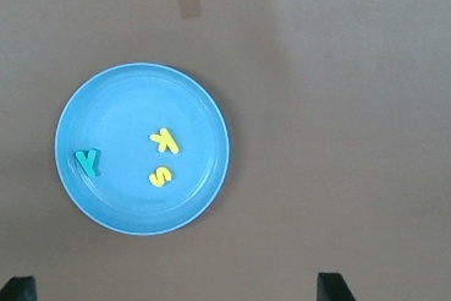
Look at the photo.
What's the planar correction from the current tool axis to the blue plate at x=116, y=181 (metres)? 0.10 m left / 0.06 m down
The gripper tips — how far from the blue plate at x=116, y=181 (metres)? 0.41 m
